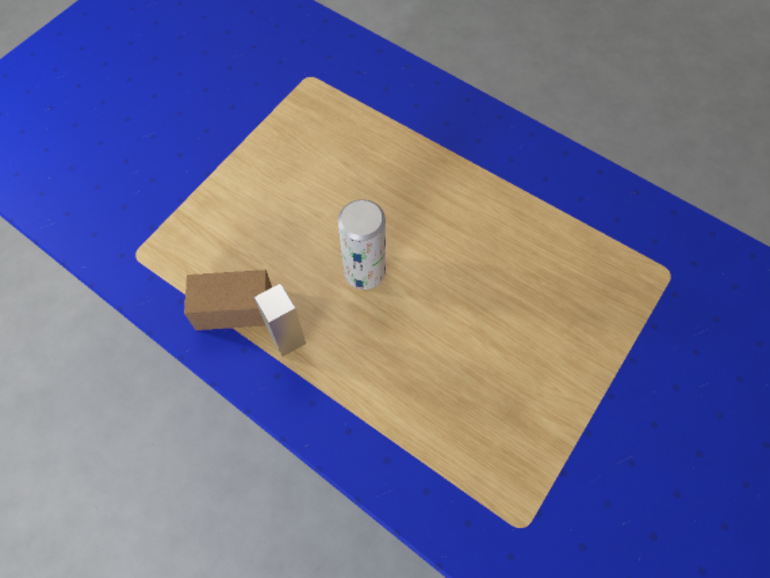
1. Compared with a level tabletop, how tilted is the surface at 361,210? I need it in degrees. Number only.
0
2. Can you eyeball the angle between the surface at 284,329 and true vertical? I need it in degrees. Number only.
0
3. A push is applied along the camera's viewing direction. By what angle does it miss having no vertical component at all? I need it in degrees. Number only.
65
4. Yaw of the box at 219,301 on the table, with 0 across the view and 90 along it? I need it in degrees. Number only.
4
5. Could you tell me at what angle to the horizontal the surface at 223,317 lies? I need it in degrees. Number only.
89
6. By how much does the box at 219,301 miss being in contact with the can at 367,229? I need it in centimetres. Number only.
9
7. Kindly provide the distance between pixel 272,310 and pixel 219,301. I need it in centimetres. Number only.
10
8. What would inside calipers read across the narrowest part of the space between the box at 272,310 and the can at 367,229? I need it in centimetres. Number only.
9
